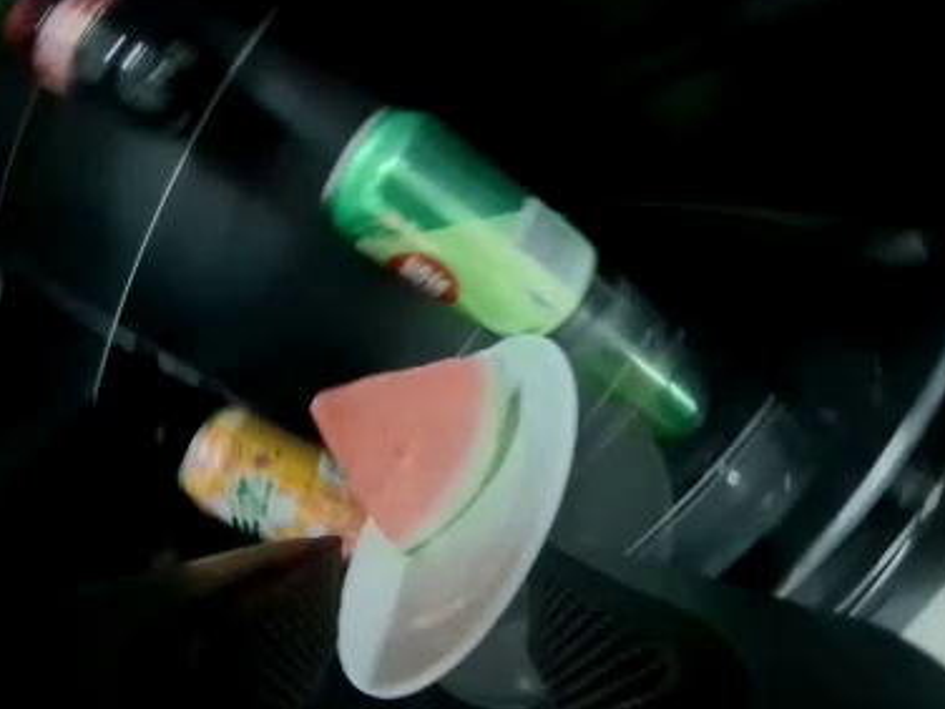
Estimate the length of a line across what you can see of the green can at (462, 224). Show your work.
Real size ≈ 5.5 cm
Opposite edges: (416, 284), (503, 173)
Size in pixels = √((503 − 416)² + (284 − 173)²) = 141 px
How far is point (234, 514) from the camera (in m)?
0.186
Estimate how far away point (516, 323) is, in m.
0.154
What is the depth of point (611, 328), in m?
0.162
